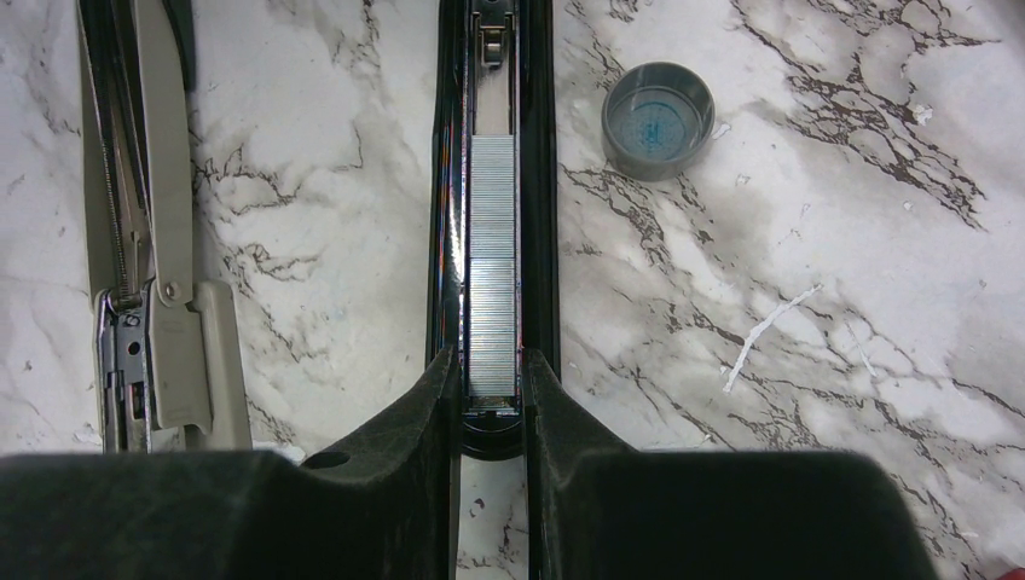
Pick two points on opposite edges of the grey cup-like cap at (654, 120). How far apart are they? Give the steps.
Physical span ≈ 3.5 cm
Edges: (611, 164), (697, 78)
Span in the image = √((697 − 611)² + (164 − 78)²) = 122 px
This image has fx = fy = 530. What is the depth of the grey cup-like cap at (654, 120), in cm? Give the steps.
Distance from the camera = focal length × physical span / span in the image = 530 × 3.5 / 122 = 15.2 cm
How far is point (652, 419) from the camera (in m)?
0.159
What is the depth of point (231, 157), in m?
0.189
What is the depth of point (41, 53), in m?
0.206
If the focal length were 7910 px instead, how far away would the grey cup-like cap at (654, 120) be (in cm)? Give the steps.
Distance from the camera = focal length × physical span / span in the image = 7910 × 3.5 / 122 = 226.9 cm
